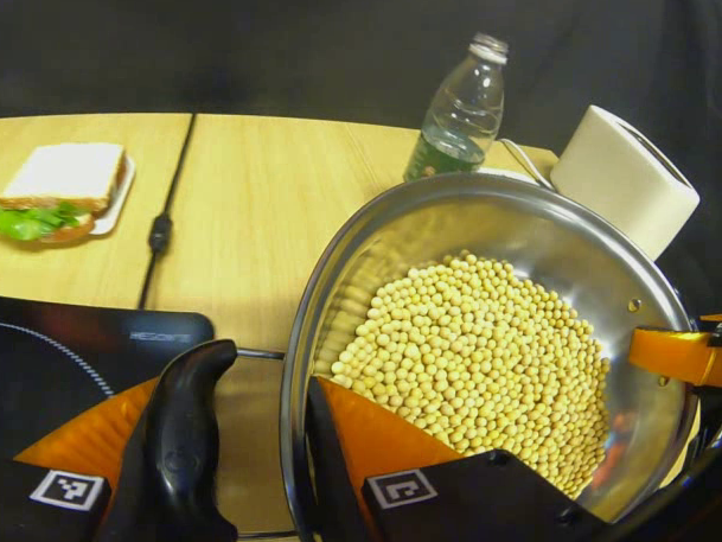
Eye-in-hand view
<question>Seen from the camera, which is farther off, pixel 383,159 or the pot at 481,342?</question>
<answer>I'd go with pixel 383,159.</answer>
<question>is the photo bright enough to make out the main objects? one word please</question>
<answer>yes</answer>
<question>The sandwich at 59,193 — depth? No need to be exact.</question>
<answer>0.23 m.</answer>
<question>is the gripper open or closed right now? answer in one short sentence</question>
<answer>the gripper is open, with its orange fingers spread apart.</answer>
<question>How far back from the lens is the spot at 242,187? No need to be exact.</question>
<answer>The depth is 0.37 m.</answer>
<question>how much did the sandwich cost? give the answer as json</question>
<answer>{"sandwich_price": null, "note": "can't tell from the photo"}</answer>
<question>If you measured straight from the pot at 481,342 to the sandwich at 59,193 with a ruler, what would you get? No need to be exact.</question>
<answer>About 0.34 m apart.</answer>
